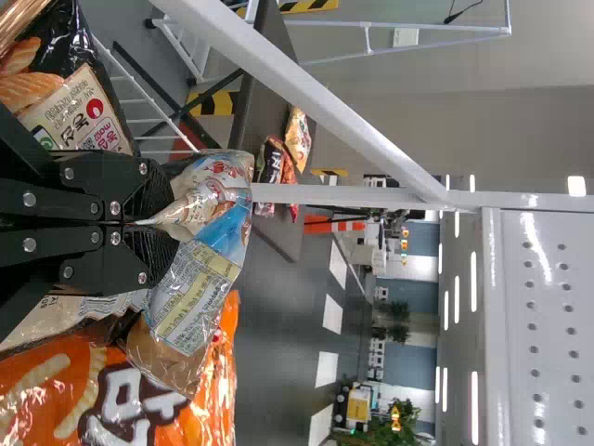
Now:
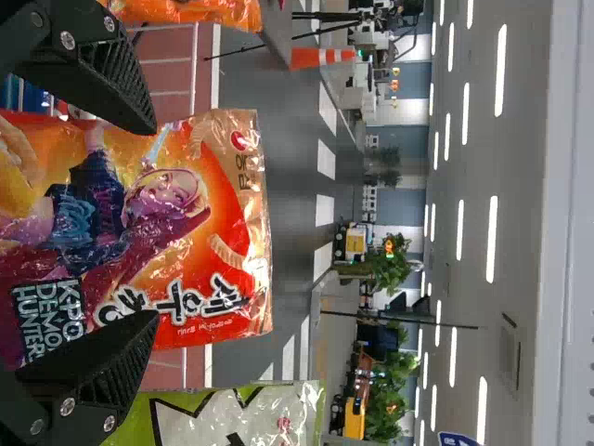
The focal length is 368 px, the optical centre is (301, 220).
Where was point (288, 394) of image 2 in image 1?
out of view
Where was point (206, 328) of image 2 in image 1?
out of view
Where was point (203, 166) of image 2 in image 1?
out of view
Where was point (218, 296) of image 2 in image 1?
out of view
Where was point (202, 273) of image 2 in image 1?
out of view
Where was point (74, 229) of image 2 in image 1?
out of view
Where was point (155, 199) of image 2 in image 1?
out of view
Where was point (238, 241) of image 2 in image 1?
out of view
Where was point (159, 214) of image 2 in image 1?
out of view
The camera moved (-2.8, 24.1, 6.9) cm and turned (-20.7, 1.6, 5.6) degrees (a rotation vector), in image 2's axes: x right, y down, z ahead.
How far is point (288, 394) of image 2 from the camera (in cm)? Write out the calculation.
Match in image 1: out of view, so can't triangulate
Depth ≈ 26.1 cm
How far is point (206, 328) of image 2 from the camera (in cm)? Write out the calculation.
Match in image 1: out of view, so can't triangulate
Depth ≈ 24.1 cm
